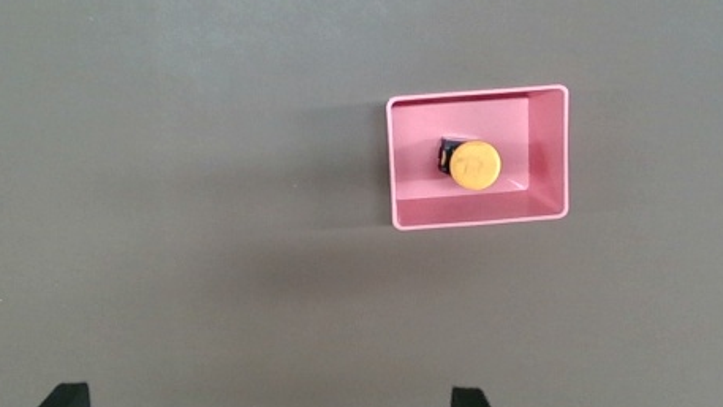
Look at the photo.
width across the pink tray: 15.1 centimetres
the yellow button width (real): 3.9 centimetres
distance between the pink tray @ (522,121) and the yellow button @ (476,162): 10.5 centimetres
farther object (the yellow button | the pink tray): the pink tray
